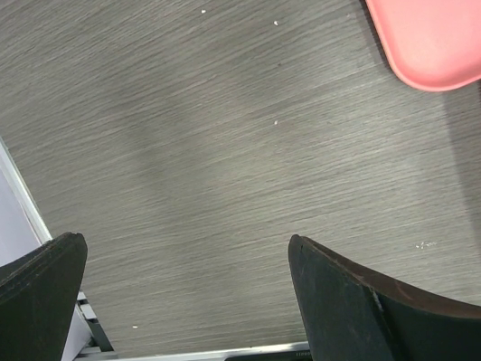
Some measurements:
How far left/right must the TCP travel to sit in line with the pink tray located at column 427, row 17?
right 156mm

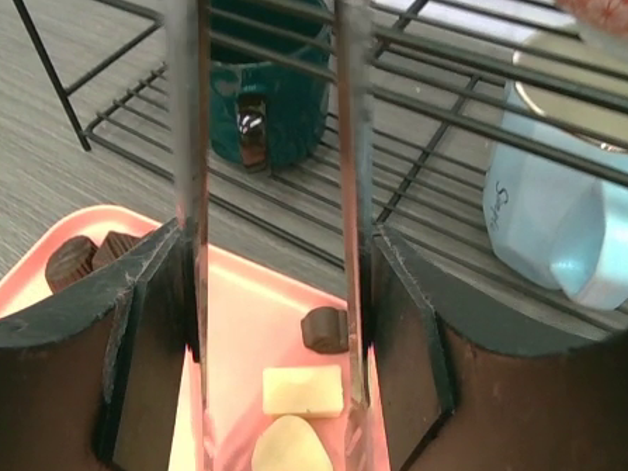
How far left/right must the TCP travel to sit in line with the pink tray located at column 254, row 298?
left 16mm

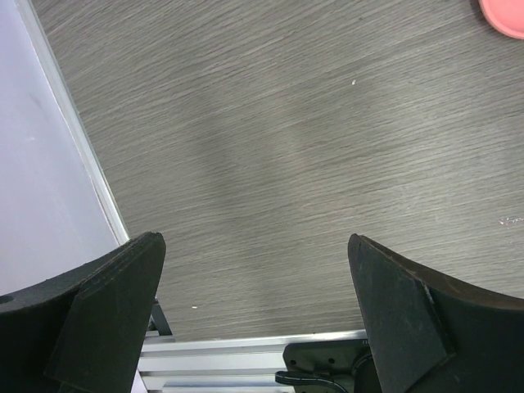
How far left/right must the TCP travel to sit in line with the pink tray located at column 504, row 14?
right 156mm

